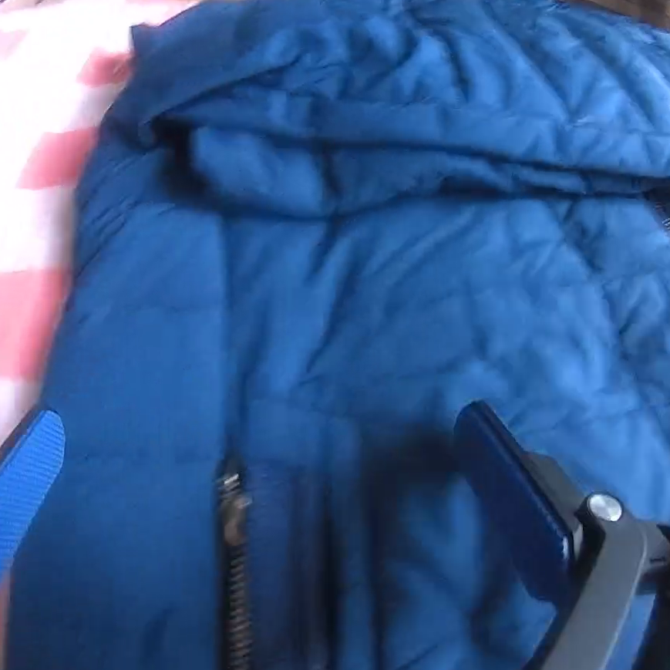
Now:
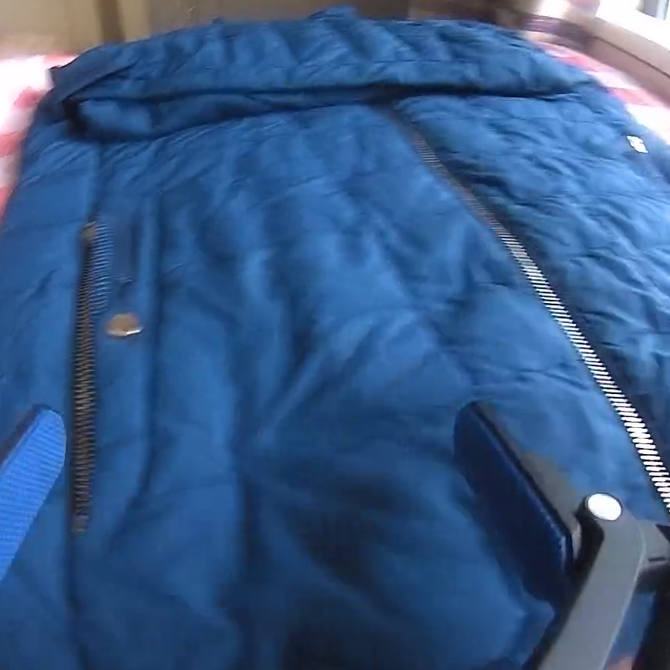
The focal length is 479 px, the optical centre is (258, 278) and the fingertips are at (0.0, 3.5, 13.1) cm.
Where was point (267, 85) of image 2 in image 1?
[528, 152]
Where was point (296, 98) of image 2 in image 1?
[566, 181]
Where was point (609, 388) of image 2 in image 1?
out of view
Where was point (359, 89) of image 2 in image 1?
[648, 178]
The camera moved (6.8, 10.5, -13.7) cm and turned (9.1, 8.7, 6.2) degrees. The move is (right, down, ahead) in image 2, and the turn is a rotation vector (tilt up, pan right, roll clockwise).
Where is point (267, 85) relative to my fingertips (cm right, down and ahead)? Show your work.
In image 1: (528, 152)
Lens distortion: too large to triangulate
Estimated depth ≈ 31.7 cm
Right of the camera ≈ 0.6 cm
Down from the camera ≈ -13.6 cm
Offset = (right, down, depth) - fingertips = (0.6, -13.6, 31.7) - (0.0, 3.5, 13.1) = (0.6, -17.1, 18.6) cm
Would the fingertips close on that exact spot? no
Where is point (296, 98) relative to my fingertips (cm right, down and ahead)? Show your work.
In image 1: (566, 181)
Lens distortion: too large to triangulate
Estimated depth ≈ 32.2 cm
Right of the camera ≈ 2.7 cm
Down from the camera ≈ -12.8 cm
Offset = (right, down, depth) - fingertips = (2.7, -12.8, 32.2) - (0.0, 3.5, 13.1) = (2.7, -16.3, 19.1) cm
Would the fingertips close on that exact spot? no
